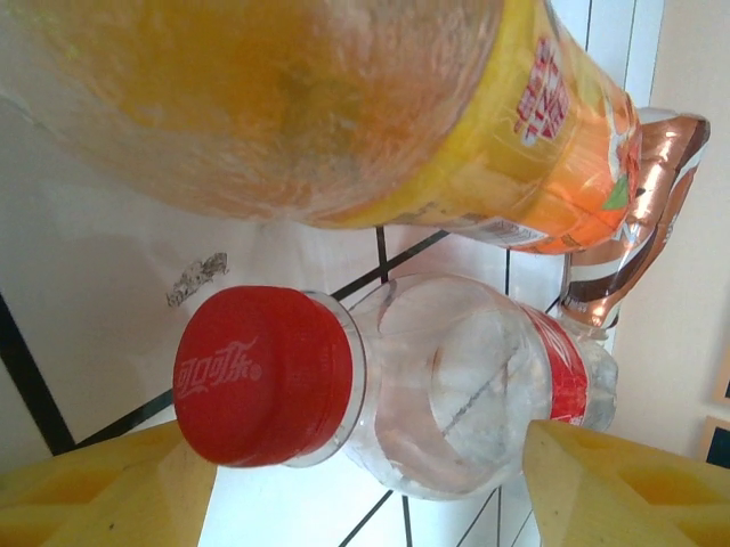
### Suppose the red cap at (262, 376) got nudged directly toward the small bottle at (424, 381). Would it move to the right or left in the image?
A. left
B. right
B

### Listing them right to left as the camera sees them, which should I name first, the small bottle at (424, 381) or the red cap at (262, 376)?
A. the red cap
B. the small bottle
B

